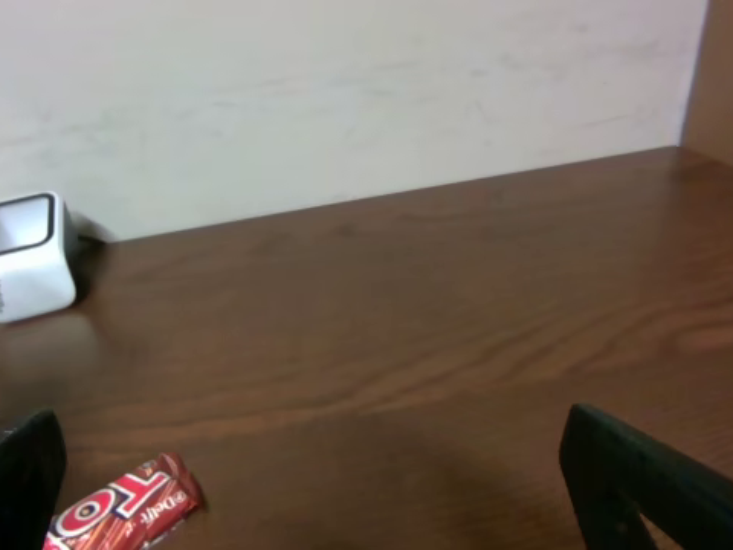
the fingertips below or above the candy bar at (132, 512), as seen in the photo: above
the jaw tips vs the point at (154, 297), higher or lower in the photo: lower
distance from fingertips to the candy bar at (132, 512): 7.9 inches
